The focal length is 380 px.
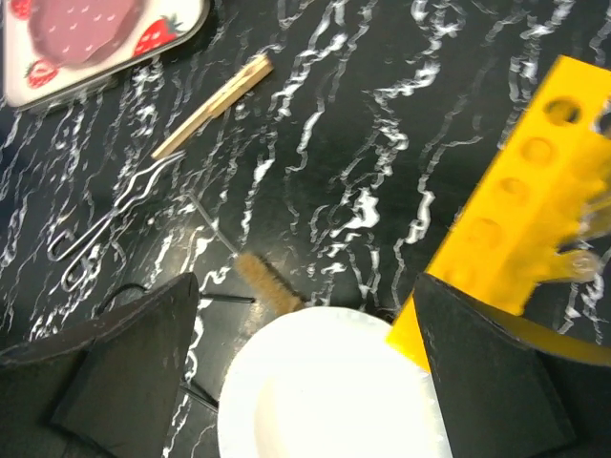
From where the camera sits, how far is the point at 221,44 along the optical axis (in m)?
0.457

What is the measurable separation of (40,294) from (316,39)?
0.477 metres

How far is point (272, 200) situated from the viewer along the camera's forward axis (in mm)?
402

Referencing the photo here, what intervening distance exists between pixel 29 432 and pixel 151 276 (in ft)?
1.319

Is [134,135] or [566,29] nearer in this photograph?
[566,29]

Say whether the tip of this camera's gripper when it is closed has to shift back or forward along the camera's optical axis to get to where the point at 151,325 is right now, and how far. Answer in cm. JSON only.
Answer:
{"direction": "back", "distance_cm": 4.5}

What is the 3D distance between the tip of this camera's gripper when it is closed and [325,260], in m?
0.226

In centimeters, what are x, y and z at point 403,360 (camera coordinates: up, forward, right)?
(-10.2, 29.9, 7.6)

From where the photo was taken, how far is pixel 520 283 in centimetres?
27.3

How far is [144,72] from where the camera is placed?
491mm

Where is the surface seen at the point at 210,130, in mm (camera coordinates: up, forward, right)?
(122, 443, -117)

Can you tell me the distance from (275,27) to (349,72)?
0.116 metres

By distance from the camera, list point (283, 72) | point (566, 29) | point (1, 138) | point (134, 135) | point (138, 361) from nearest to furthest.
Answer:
point (138, 361) → point (566, 29) → point (283, 72) → point (134, 135) → point (1, 138)

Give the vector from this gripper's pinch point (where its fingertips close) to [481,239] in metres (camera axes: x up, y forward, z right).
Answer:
(0.015, 0.098, 0.116)

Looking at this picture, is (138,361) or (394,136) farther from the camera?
(394,136)

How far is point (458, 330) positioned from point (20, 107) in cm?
67.6

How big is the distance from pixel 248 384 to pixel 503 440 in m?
0.296

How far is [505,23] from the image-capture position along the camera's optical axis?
1.160 feet

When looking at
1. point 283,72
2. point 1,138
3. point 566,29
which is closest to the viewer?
point 566,29

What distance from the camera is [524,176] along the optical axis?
9.63 inches

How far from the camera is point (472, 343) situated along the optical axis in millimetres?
96

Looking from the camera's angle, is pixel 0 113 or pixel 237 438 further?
pixel 0 113

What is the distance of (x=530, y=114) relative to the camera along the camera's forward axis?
24.9 cm

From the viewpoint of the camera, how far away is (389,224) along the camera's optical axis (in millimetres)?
359

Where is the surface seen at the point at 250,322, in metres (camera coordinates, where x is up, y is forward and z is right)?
(-0.094, 0.389, -0.061)

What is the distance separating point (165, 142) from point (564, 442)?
463mm

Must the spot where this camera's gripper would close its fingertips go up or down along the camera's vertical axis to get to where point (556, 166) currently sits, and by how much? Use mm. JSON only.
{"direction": "up", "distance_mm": 63}
